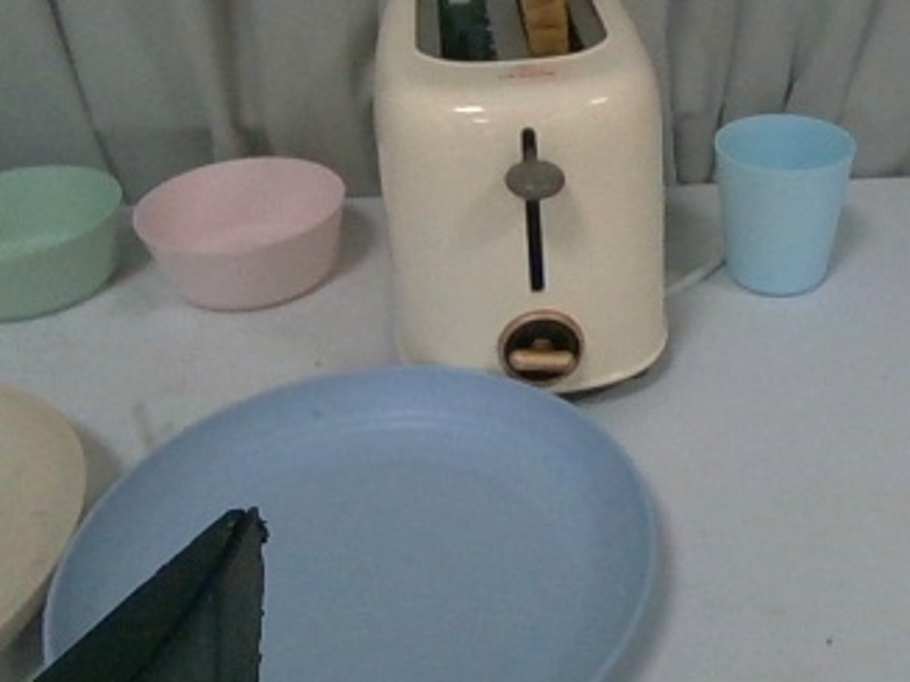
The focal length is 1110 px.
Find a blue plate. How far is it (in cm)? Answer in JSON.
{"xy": [460, 530], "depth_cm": 47.0}
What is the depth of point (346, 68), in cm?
66.9
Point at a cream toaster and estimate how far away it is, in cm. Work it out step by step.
Position in the image: (516, 154)
Edge pixels: (382, 182), (660, 174)
Size in pixels = √((660 − 382)² + (182 − 174)²) = 278 px
True size ≈ 12.5 cm
Distance from the camera = focal length × true size / size in pixels = 1110 × 12.5 / 278 = 49.9 cm
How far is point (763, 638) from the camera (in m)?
0.419
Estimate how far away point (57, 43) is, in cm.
66.3
